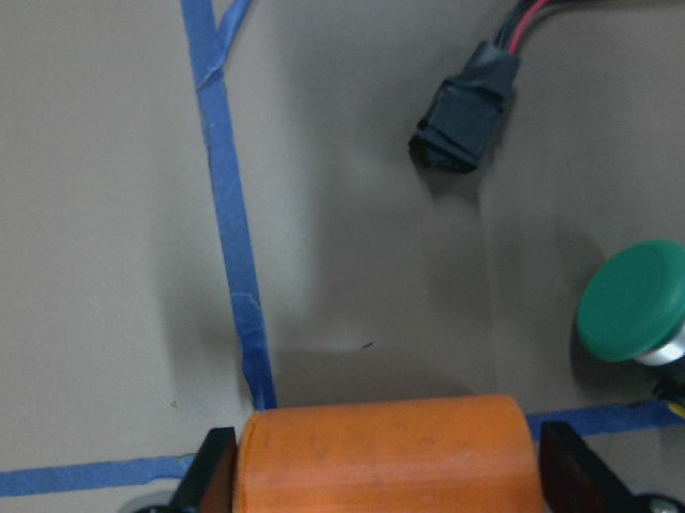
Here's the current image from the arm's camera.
Sweeping the green button @ (632, 309) farther from the black connector: fingers go on which side of the green button @ (632, 309), left or right, in the camera view?
A. left
B. right
A. left
If a sheet were pulled sideways across the picture so it covered the orange cylinder @ (434, 454) before the green button @ (632, 309), which side would it come from, right or left?
A. left
B. right
A. left
Which way should the black connector slide to get closer to the centre of the photo, left or right?
A. right
B. left
B. left
Ranking the objects by how close they appear to the image's bottom edge, closest first, does the orange cylinder @ (434, 454) rank above the black connector?
A. yes
B. no
A. yes
